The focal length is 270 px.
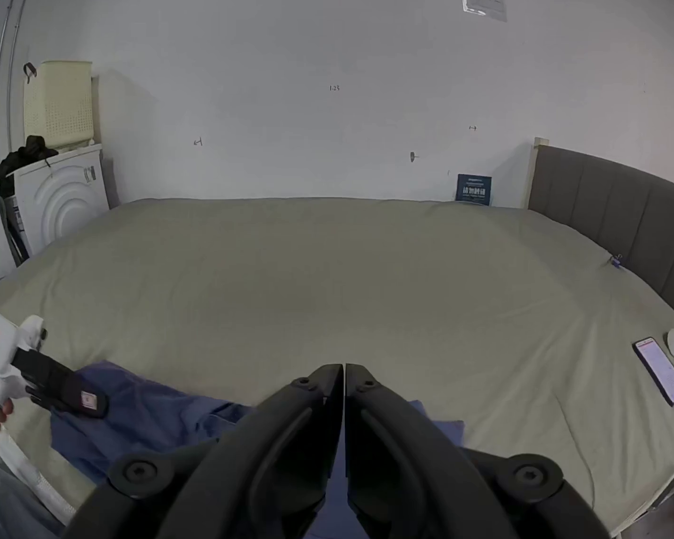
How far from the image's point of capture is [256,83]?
0.918 metres

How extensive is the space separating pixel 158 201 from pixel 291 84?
2.693 feet

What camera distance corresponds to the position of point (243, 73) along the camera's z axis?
89.4 centimetres

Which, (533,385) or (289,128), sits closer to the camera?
(533,385)

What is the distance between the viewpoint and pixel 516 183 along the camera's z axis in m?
1.056

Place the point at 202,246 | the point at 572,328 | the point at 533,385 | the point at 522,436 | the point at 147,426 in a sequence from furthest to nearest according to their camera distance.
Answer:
1. the point at 202,246
2. the point at 572,328
3. the point at 533,385
4. the point at 522,436
5. the point at 147,426

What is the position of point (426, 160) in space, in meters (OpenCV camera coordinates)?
(0.387, -0.467, 1.047)

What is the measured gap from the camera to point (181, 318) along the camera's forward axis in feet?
1.327

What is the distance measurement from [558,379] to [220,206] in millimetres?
1112

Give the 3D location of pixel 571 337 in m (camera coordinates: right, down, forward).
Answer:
(0.401, 0.127, 0.338)

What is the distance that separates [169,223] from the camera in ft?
2.643

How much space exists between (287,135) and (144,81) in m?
0.847

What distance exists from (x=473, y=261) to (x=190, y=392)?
60.8cm

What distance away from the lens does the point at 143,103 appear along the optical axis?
0.939m

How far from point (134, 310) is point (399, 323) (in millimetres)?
477

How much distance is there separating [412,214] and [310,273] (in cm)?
49.1

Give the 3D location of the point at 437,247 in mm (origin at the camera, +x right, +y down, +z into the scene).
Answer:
(253, -53, 645)

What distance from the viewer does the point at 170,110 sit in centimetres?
96.6

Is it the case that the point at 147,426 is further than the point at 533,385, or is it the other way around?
the point at 533,385

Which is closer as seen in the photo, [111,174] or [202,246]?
[202,246]

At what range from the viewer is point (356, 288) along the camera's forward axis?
49.3 cm

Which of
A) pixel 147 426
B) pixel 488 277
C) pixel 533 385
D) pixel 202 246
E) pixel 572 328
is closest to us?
pixel 147 426

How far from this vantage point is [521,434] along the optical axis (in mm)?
227
